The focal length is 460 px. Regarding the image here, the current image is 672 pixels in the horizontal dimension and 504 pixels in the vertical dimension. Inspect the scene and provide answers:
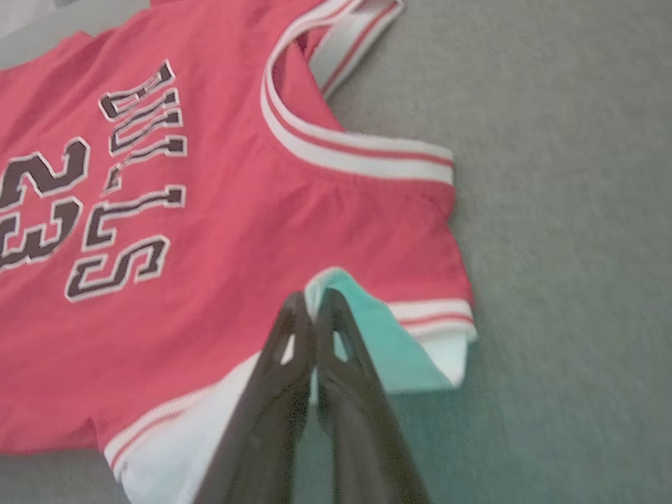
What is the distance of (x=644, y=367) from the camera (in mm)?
164

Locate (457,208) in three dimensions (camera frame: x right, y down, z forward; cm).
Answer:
(5.3, -1.9, 20.3)

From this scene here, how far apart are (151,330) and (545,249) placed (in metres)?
0.18

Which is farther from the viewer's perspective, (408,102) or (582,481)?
(408,102)

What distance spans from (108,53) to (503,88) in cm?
26.4

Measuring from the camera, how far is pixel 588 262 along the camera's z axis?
0.593 feet

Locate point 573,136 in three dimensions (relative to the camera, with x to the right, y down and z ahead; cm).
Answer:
(10.1, -4.9, 20.0)

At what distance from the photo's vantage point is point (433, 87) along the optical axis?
0.23m

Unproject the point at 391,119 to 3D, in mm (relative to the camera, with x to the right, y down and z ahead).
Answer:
(27, -66, 229)

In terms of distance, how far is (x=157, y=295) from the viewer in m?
0.23

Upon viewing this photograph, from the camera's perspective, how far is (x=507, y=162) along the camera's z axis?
20.4 centimetres

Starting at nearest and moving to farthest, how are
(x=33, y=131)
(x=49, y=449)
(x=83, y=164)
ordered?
(x=49, y=449)
(x=83, y=164)
(x=33, y=131)

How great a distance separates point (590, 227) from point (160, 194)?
209 millimetres

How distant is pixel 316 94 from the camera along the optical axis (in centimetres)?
22.7

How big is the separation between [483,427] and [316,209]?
0.373ft

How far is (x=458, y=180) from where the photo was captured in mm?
207

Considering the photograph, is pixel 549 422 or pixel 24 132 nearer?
pixel 549 422

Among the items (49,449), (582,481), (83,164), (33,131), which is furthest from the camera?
(33,131)

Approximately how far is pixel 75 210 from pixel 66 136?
0.07 metres

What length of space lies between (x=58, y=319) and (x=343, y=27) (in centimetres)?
22.8

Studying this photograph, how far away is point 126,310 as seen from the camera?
0.23 meters

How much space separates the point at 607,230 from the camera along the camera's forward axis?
0.18 m

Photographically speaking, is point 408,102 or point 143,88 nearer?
point 408,102
